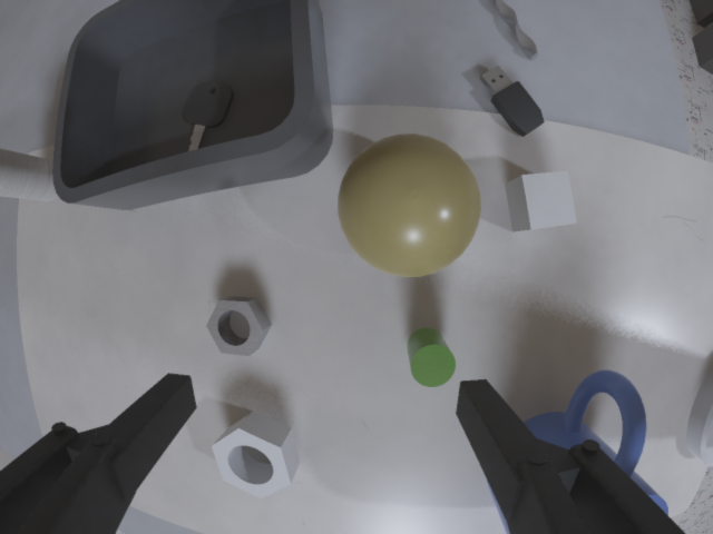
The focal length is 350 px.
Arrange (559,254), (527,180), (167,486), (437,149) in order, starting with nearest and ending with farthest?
(437,149), (527,180), (559,254), (167,486)

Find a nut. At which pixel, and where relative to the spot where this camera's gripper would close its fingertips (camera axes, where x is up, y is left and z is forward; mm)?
(225, 330), offset (12, 53, 55)

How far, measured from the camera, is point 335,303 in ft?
0.53

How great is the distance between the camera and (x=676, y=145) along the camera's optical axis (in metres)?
0.14

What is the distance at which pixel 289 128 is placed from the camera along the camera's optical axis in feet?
0.38

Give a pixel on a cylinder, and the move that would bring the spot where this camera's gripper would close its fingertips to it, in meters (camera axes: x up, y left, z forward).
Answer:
(26, 176), offset (0.099, 0.193, 0.038)

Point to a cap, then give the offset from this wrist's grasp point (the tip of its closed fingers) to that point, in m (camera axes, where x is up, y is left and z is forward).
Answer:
(430, 357), offset (0.008, -0.040, 0.024)

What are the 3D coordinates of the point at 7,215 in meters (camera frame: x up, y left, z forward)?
(0.043, 0.289, 0.186)

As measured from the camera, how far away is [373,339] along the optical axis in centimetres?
16.2

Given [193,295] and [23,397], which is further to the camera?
[23,397]

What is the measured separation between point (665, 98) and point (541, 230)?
5.32 inches

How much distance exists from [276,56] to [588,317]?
0.21 m

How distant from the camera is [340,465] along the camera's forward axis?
167 millimetres

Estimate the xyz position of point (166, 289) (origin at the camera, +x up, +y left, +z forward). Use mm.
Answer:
(-12, 103, 171)

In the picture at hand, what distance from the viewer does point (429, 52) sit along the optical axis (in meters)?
0.15

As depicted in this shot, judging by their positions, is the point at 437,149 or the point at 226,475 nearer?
the point at 437,149

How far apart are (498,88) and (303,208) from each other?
0.11m

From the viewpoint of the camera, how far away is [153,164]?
12.2 cm

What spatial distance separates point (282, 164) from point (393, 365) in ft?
0.34

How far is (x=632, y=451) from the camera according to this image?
8.6 centimetres

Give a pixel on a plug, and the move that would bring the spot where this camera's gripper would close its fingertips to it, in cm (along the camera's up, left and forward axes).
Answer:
[513, 101], offset (12.1, -8.5, 3.6)

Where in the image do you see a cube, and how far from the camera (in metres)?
(540, 200), 0.130 metres

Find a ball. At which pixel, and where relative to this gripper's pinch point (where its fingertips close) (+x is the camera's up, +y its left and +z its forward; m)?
[409,205], offset (0.062, -0.027, -0.002)
